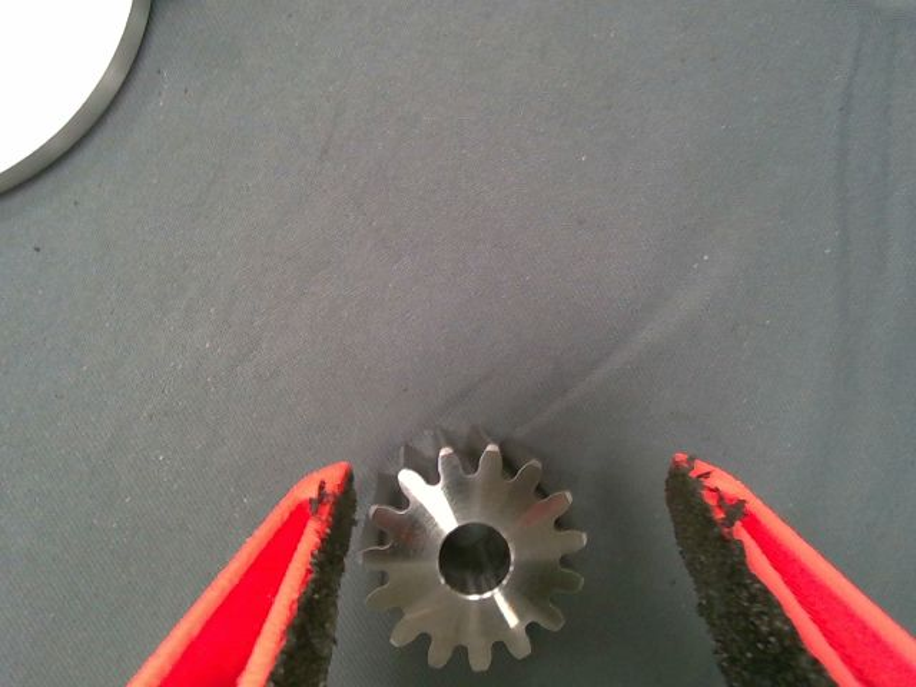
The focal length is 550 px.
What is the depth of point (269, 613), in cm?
6.3
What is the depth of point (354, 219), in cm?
14.4
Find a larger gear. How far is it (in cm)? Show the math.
Location: (468, 558)
Endpoints: (464, 646), (483, 452)
Apparent span = sqrt((483 - 464)**2 + (646 - 452)**2) = 195 px
Actual span ~ 3.6 cm
Depth = focal length * actual span / apparent span = 550 * 3.6 / 195 = 10.2 cm
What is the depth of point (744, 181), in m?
0.153
